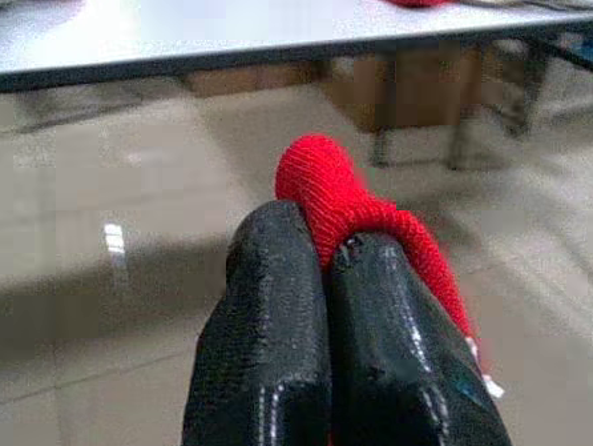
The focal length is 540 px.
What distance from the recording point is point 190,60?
1.562 ft

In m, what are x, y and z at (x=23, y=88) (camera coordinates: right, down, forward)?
(-0.223, -0.109, 0.427)

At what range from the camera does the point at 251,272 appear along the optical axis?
2.71 inches

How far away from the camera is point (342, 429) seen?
0.210 ft

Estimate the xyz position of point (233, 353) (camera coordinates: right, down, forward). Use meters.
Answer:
(-0.007, 0.014, 0.059)

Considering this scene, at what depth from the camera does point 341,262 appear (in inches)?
2.85

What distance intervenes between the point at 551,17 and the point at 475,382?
2.302 feet

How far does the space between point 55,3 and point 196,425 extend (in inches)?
25.75

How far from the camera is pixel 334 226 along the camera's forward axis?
3.06 inches

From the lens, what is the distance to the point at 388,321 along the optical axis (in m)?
0.06

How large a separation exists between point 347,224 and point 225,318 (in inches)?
0.91

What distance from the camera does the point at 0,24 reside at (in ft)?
1.71

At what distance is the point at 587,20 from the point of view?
2.150 feet

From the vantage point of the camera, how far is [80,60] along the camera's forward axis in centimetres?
44.7

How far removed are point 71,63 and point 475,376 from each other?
46.1 cm

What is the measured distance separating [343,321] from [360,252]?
1.1 cm

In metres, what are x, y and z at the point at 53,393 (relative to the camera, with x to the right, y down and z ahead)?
(-0.447, 0.313, 0.999)

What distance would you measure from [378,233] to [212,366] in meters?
0.03
